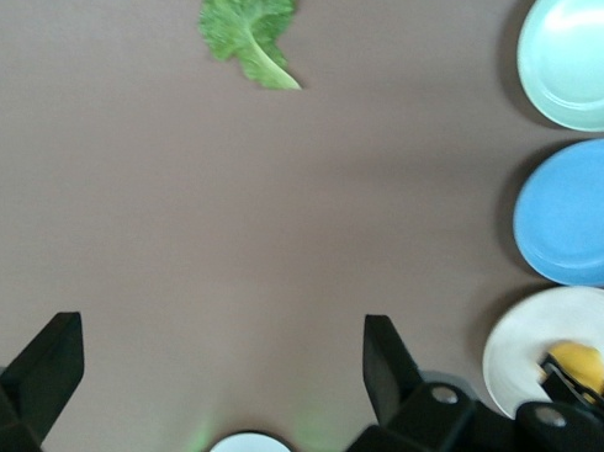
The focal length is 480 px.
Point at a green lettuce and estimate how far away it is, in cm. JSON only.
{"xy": [249, 16], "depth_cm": 57.3}
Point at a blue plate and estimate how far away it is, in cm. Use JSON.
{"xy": [583, 211], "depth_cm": 61.9}
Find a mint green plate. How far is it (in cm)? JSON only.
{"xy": [586, 47], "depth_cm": 56.5}
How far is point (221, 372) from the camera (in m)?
0.710
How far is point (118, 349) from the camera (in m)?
0.708
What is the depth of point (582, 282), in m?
0.633
